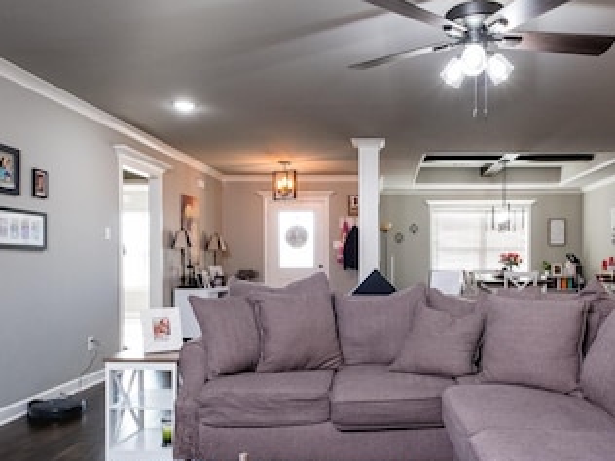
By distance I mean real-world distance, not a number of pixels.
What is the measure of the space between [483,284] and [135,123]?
16.1 ft

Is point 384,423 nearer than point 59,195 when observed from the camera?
Yes

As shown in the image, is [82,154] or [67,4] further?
[82,154]

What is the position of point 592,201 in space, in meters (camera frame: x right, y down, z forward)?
(5.10, -0.51, 9.72)

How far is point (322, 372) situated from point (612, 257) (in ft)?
24.5

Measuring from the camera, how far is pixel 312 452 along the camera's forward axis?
278cm

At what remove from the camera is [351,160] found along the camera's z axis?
24.6ft

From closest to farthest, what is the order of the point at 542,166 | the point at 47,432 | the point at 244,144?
the point at 47,432 < the point at 244,144 < the point at 542,166

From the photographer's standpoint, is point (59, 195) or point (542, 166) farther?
point (542, 166)

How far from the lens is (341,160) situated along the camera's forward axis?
749 cm

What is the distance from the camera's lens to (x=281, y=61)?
154 inches

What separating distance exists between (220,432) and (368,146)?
4126mm

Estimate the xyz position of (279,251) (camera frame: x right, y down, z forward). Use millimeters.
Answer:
(-392, 350, 8774)

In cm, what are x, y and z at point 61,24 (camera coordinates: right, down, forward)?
(-136, -115, 343)

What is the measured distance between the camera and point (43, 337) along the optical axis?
4.44m

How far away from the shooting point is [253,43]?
11.9 feet

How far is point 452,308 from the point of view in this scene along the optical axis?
317cm

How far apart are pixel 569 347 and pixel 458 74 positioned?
1.46 m

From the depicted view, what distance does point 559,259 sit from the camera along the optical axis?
9.99 metres

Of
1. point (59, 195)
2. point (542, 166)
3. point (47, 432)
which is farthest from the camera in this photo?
point (542, 166)

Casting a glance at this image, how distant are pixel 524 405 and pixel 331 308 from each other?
53.2 inches

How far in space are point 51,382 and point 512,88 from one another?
14.0ft

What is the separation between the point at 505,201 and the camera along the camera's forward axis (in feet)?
33.1
